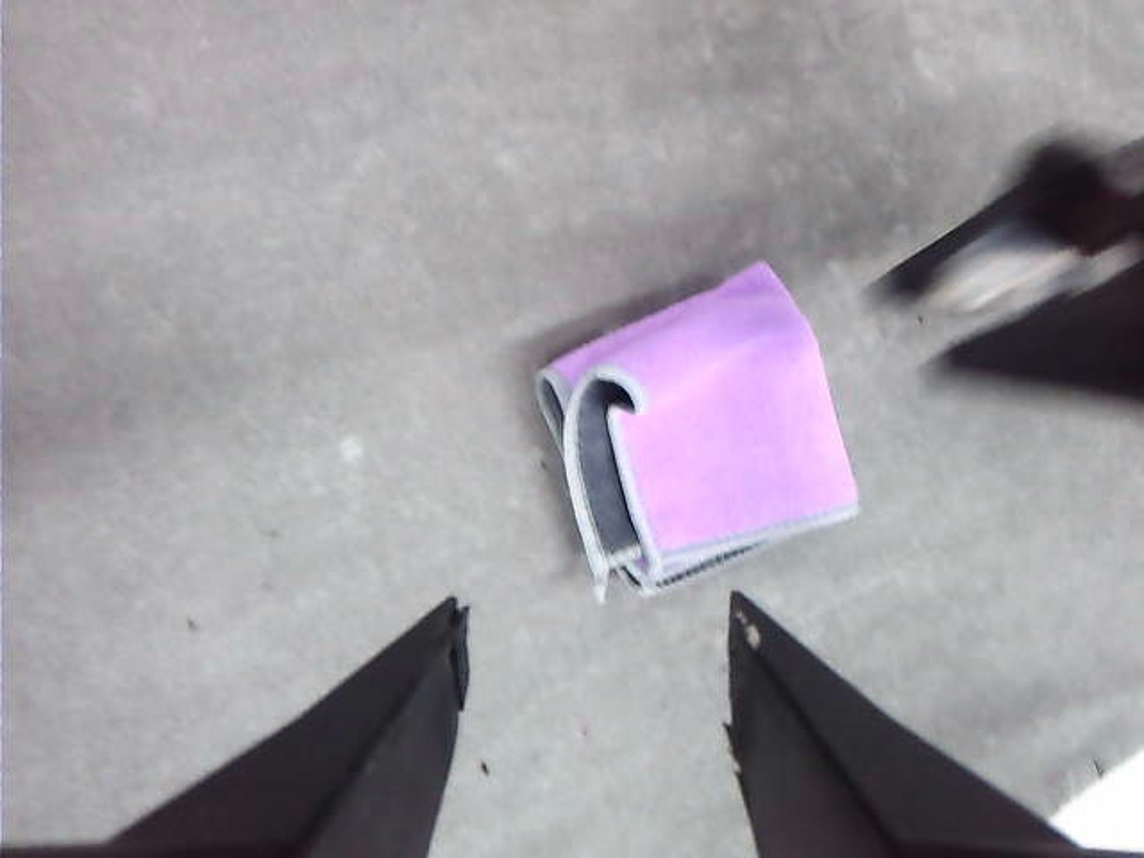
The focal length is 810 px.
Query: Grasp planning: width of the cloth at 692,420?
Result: The true width of the cloth at 692,420 is 13 centimeters.
